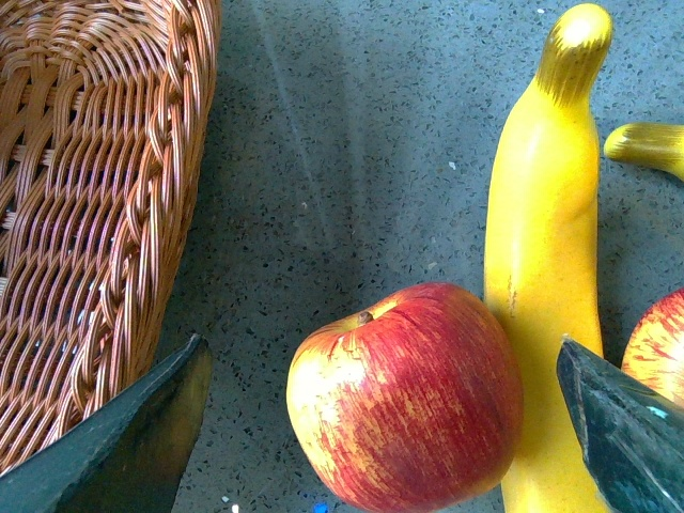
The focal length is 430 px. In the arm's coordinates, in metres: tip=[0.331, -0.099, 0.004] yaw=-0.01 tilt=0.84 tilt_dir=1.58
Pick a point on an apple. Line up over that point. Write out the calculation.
Apple: at (404, 389)
Where the gripper would land: (374, 357)
Gap right in the picture ~ 0.007 m
Gap up in the picture ~ -0.008 m
Picture right, in the arm's axes = (cos(yaw), sin(yaw)) = (cos(-0.01), sin(-0.01)) = (1.000, -0.010)
Picture up, in the arm's axes = (-sin(yaw), cos(yaw)) = (0.010, 1.000)
Move = gap right * picture right + gap up * picture up = 0.007 * (1.000, -0.010) + (-0.008) * (0.010, 1.000) = (0.007, -0.008) m
Goal = tip + move = (0.331, -0.099) + (0.007, -0.008) = (0.338, -0.107) m
Length of the move = sqrt(0.007**2 + (-0.008)**2) = 0.011 m
Lined up to begin with (within 0.02 m)? 0.011 < 0.02, so yes
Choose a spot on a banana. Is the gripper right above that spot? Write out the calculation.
Banana: at (542, 211)
Where the gripper would land: (374, 357)
Gap right in the picture ~ 0.059 m
Gap up in the picture ~ 0.052 m
Picture right, in the arm's axes = (cos(yaw), sin(yaw)) = (cos(-0.01), sin(-0.01)) = (1.000, -0.010)
Picture up, in the arm's axes = (-sin(yaw), cos(yaw)) = (0.010, 1.000)
Move = gap right * picture right + gap up * picture up = 0.059 * (1.000, -0.010) + 0.052 * (0.010, 1.000) = (0.060, 0.051) m
Goal = tip + move = (0.331, -0.099) + (0.060, 0.051) = (0.391, -0.048) m
Length of the move = sqrt(0.060**2 + 0.051**2) = 0.079 m
Lined up (within 0.02 m)? 0.079 >= 0.02, so no
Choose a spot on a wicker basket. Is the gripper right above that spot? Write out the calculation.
Wicker basket: at (108, 82)
Where the gripper would land: (374, 357)
Gap right in the picture ~ -0.128 m
Gap up in the picture ~ 0.139 m
Picture right, in the arm's axes = (cos(yaw), sin(yaw)) = (cos(-0.01), sin(-0.01)) = (1.000, -0.010)
Picture up, in the arm's axes = (-sin(yaw), cos(yaw)) = (0.010, 1.000)
Move = gap right * picture right + gap up * picture up = -0.128 * (1.000, -0.010) + 0.139 * (0.010, 1.000) = (-0.127, 0.140) m
Goal = tip + move = (0.331, -0.099) + (-0.127, 0.140) = (0.204, 0.041) m
Length of the move = sqrt((-0.127)**2 + 0.140**2) = 0.189 m
Lined up (within 0.02 m)? 0.189 >= 0.02, so no
